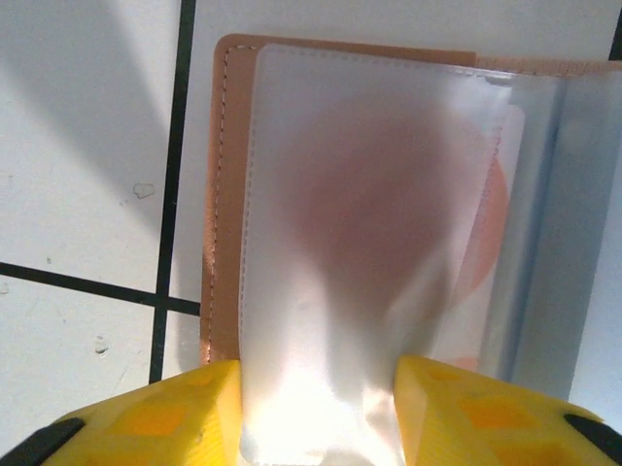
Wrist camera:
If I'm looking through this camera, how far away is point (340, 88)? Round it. 8 cm.
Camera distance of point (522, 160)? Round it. 8 cm.
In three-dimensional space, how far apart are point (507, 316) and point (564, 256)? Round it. 2 cm.
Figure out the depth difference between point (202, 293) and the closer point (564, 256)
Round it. 2 cm.
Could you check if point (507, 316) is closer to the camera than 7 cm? No.
